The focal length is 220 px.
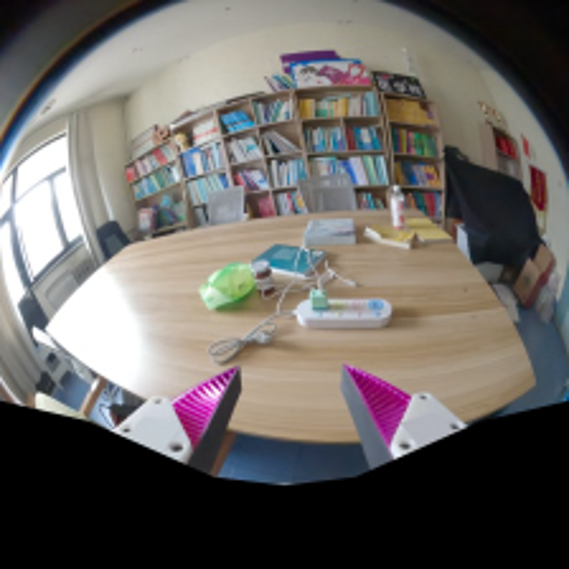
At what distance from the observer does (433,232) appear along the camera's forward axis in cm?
82.1

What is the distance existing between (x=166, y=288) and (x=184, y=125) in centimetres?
217.4

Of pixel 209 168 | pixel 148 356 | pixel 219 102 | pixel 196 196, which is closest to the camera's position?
pixel 148 356

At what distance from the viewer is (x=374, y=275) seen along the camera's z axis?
2.163 feet

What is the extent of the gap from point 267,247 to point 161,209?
2.318m

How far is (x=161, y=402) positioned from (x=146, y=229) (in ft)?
10.026

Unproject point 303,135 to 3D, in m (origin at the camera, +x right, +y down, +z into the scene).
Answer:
(0.177, -1.421, 1.780)

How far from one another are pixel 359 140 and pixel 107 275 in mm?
2412

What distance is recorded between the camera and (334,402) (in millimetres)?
356

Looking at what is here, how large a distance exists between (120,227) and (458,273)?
311.0 centimetres

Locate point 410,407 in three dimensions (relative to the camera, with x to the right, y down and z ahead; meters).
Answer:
(0.062, 0.061, 0.084)

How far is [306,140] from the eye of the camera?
5.969 ft

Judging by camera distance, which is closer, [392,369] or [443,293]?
[392,369]

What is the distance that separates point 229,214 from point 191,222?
0.545 meters

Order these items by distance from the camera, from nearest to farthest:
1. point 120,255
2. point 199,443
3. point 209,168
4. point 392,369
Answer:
point 199,443, point 392,369, point 120,255, point 209,168

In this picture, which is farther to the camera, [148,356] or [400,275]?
[400,275]

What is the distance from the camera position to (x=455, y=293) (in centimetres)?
51.0

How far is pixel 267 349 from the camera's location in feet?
1.625

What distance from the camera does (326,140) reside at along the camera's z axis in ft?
5.841

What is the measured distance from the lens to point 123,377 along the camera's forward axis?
17.69 inches

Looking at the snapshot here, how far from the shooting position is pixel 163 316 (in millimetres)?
665

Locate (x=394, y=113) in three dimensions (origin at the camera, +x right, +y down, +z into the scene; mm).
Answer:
(1067, -1662, 1438)

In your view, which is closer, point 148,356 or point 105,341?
point 148,356
